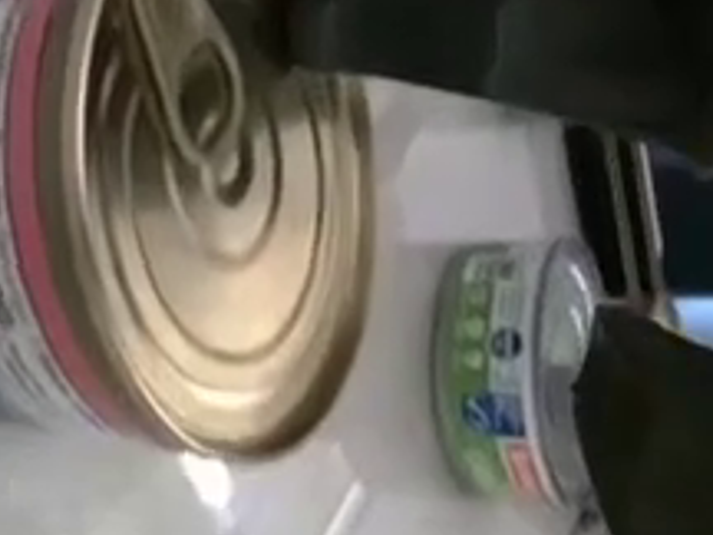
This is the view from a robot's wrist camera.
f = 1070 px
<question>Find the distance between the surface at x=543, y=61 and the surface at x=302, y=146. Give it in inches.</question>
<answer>1.7 in</answer>
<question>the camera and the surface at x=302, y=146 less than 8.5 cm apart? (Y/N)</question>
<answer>N</answer>
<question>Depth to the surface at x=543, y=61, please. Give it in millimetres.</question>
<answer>185 mm</answer>
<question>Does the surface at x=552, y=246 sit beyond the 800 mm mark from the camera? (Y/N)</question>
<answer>N</answer>
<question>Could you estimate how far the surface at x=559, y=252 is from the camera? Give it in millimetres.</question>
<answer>359 mm</answer>
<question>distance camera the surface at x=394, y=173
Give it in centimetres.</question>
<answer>32.8 cm</answer>
